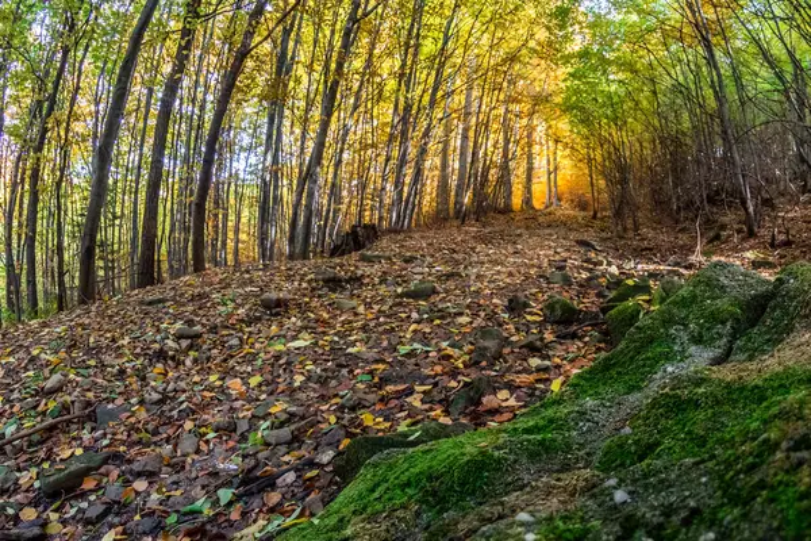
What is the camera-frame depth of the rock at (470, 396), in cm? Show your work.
Edges: (449, 414), (490, 378)
Real size parallel to the image plane ≈ 33.2 cm
Size in pixels = √((490 - 449)² + (414 - 378)²) = 55 px
Focal length ≈ 520 px
Depth = focal length · real size / size in pixels = 520 · 33.2 / 55 = 313.9 cm
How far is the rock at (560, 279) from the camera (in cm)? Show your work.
Edges: (547, 276), (572, 278)
Real size parallel to the image plane ≈ 27.1 cm
Size in pixels = √((572 - 547)² + (278 - 276)²) = 25 px
Depth = focal length · real size / size in pixels = 520 · 27.1 / 25 = 563.7 cm
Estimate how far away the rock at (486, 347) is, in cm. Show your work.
Edges: (488, 327), (488, 362)
Real size parallel to the image plane ≈ 26.2 cm
Size in pixels = 362 - 327 = 35 px
Depth = focal length · real size / size in pixels = 520 · 26.2 / 35 = 389.3 cm
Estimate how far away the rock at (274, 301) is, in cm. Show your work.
Edges: (259, 300), (290, 300)
Real size parallel to the image plane ≈ 33.8 cm
Size in pixels = 290 - 259 = 31 px
Depth = focal length · real size / size in pixels = 520 · 33.8 / 31 = 567.0 cm
